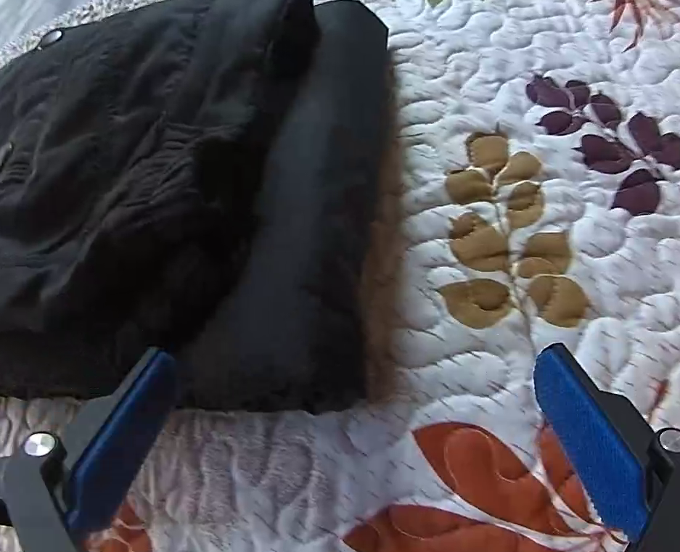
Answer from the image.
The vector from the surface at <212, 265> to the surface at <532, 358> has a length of 12 cm.
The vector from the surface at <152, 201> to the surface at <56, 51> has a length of 16 cm.
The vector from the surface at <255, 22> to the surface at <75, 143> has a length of 10 cm.
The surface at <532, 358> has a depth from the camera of 16 cm.
